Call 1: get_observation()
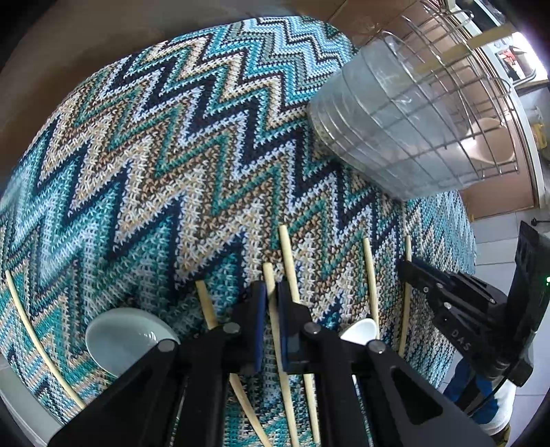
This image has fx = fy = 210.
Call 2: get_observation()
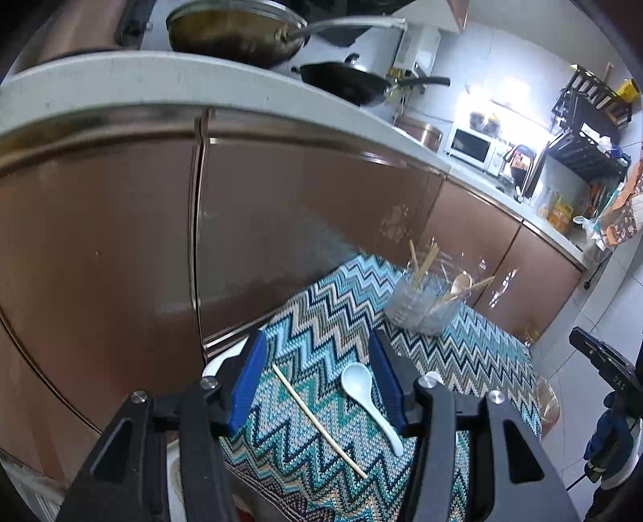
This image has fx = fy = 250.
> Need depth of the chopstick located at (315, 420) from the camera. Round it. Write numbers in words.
twenty-six centimetres
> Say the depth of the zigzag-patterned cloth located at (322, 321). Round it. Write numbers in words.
forty-two centimetres
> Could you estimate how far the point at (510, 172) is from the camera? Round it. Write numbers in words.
one hundred sixteen centimetres
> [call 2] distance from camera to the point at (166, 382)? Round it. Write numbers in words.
thirty-three centimetres
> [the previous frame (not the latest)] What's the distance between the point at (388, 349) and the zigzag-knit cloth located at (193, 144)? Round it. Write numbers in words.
fifteen centimetres
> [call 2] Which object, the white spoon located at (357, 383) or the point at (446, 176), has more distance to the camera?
the point at (446, 176)
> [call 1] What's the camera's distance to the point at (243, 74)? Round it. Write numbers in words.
fourteen centimetres
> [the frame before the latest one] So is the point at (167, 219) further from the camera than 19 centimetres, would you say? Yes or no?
no
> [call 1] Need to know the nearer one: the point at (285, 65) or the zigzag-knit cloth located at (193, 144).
the zigzag-knit cloth located at (193, 144)
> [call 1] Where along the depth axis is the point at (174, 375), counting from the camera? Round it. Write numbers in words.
six centimetres
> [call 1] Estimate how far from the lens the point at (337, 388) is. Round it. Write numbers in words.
five centimetres
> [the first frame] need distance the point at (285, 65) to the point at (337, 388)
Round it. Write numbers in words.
twenty-three centimetres
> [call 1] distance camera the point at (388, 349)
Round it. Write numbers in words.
six centimetres
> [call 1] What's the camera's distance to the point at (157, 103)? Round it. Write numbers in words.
eleven centimetres
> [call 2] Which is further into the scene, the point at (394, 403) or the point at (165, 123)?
the point at (165, 123)
